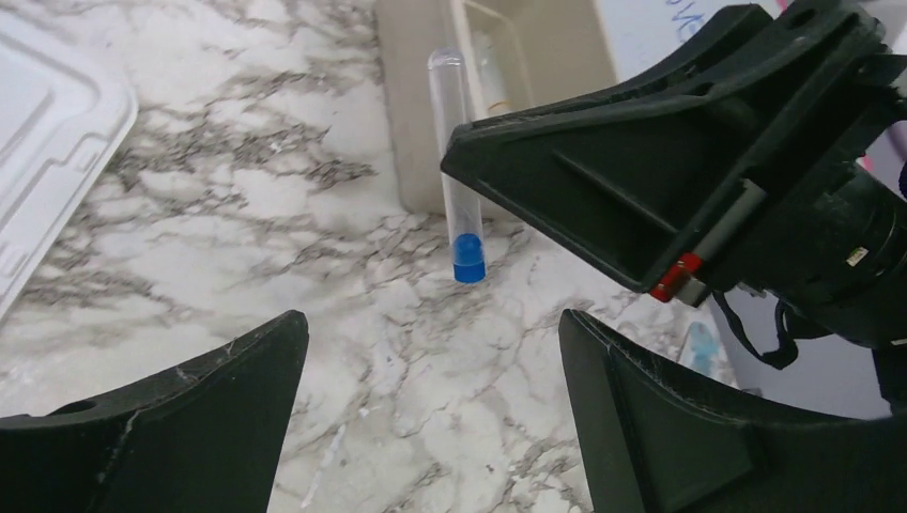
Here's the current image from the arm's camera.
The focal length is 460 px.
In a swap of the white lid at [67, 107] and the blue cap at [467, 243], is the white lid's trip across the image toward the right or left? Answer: Right
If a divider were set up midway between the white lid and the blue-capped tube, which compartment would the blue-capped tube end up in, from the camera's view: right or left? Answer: Right
